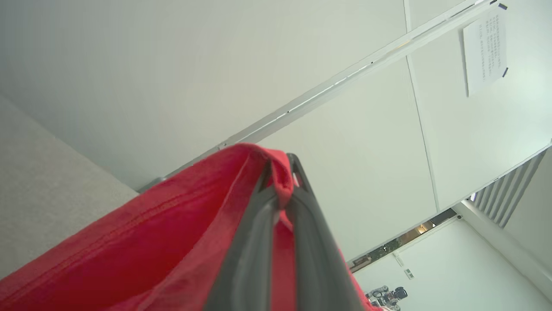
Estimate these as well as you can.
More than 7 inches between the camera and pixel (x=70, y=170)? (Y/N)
Y
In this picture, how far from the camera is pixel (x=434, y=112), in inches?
36 inches
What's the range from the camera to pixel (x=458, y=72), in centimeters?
83 centimeters
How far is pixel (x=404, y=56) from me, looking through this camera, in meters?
0.74 meters
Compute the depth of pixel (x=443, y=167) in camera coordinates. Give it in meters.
1.11 meters
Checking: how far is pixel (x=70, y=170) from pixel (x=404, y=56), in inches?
39 inches
